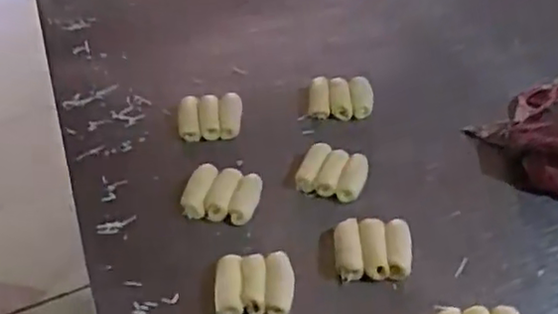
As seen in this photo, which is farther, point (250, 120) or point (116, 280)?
point (250, 120)

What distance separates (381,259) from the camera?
66.0cm

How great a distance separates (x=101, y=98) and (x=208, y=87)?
145mm

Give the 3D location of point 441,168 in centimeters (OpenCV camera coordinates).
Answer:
(19.3, 1.4, 75.3)

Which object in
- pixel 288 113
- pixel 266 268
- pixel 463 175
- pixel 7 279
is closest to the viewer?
pixel 266 268

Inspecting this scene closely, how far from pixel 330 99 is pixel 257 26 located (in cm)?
27.7

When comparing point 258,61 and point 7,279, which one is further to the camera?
point 7,279

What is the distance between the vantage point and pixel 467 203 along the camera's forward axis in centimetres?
71.6

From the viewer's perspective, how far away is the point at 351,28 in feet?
3.087

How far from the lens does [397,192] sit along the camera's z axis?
0.731 metres

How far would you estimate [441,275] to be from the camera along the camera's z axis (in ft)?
2.146

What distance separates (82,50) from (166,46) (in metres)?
0.145

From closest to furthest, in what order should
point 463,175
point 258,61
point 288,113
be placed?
point 463,175 < point 288,113 < point 258,61

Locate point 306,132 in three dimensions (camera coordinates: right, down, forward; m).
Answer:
(0.037, -0.032, 0.854)

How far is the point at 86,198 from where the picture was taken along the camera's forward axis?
2.598ft

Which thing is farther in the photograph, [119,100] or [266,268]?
[119,100]

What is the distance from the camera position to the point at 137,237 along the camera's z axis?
2.406ft

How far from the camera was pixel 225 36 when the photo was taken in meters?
1.042

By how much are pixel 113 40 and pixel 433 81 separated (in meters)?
0.514

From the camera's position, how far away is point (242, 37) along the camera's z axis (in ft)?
3.405

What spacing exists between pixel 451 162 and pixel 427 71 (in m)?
0.264

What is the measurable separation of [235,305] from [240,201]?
13.1 cm

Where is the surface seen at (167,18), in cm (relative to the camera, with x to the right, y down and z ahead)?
(-21.4, -26.8, 126.5)
